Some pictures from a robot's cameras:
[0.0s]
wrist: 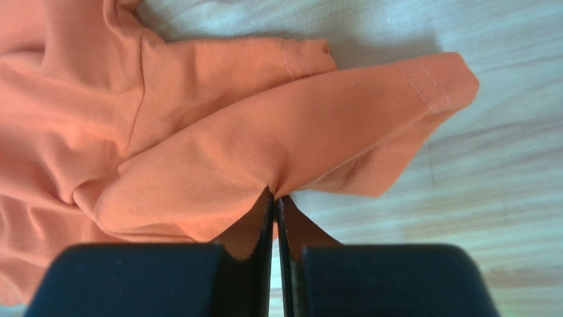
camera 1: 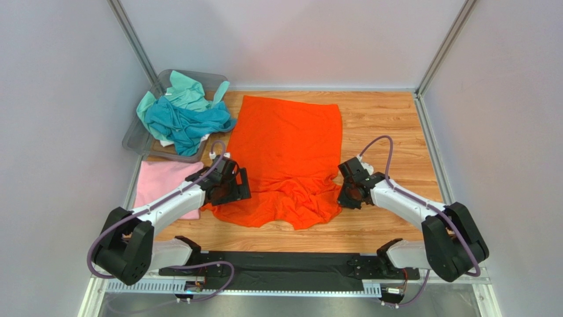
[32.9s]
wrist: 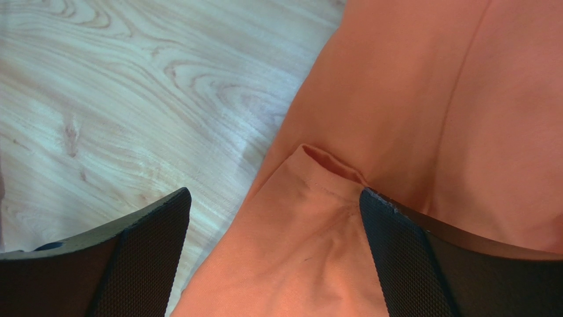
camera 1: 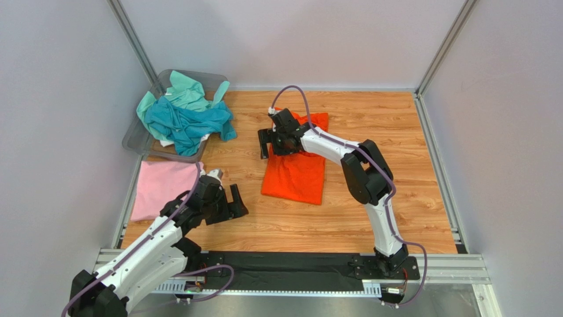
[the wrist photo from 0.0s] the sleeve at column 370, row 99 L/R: right
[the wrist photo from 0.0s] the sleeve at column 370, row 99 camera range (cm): 11
